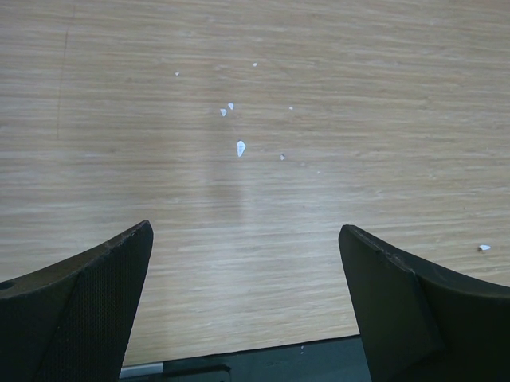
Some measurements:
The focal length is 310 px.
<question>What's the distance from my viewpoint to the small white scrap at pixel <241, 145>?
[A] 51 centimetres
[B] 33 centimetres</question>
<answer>[B] 33 centimetres</answer>
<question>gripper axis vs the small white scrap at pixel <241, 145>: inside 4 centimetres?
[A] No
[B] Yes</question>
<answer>[A] No</answer>
